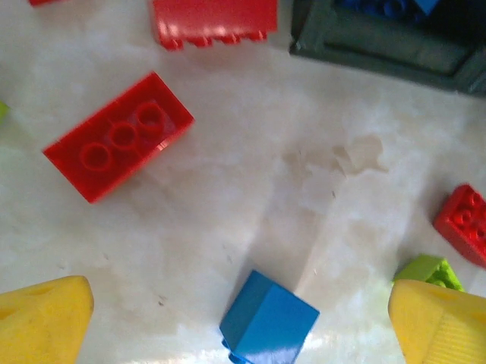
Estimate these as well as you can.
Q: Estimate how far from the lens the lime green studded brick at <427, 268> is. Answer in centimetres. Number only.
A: 18.9
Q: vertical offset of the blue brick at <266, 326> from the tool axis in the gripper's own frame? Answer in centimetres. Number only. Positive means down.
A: 5.6
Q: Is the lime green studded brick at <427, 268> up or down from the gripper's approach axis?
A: down
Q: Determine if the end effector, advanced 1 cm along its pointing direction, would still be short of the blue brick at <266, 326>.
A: yes
